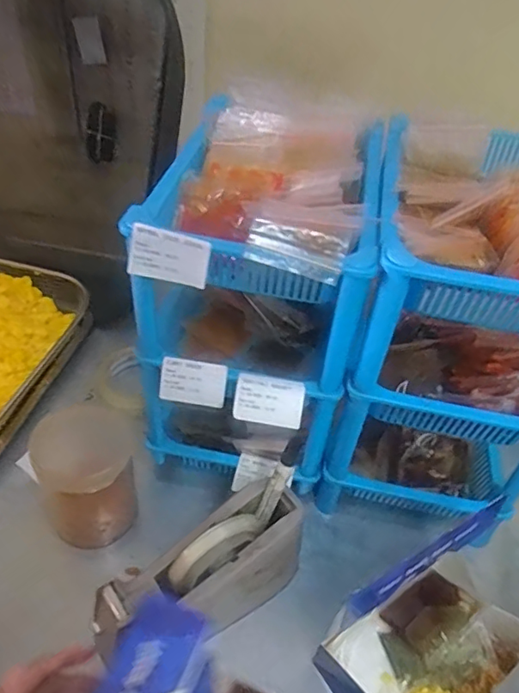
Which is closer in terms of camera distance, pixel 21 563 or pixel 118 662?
pixel 118 662

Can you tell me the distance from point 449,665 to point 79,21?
883mm

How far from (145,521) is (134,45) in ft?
2.070

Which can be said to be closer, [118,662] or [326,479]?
[118,662]

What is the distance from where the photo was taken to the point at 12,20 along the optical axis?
789 millimetres

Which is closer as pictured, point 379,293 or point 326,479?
point 379,293

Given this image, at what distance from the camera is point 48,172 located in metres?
0.956

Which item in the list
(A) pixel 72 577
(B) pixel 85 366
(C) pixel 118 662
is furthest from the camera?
(B) pixel 85 366

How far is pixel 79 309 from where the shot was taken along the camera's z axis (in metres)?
0.761

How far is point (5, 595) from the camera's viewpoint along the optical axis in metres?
0.536

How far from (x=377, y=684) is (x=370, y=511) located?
19.0 centimetres

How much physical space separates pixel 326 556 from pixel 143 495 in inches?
8.68

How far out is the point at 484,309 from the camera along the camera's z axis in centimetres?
40.8

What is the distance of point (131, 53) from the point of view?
757 millimetres

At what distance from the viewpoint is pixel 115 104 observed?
2.659 feet

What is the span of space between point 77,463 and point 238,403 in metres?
0.166

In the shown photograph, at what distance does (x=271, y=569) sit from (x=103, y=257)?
0.699 metres

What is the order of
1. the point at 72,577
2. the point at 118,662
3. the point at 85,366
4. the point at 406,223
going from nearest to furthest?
the point at 118,662 < the point at 406,223 < the point at 72,577 < the point at 85,366

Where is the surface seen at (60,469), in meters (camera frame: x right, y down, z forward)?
(-0.189, 0.117, 0.515)

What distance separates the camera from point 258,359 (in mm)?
606

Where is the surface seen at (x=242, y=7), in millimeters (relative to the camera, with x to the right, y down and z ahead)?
(-22, -444, 709)

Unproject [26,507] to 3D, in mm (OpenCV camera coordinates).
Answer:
(-257, 177, 596)

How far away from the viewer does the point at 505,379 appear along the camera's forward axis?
49.3 cm
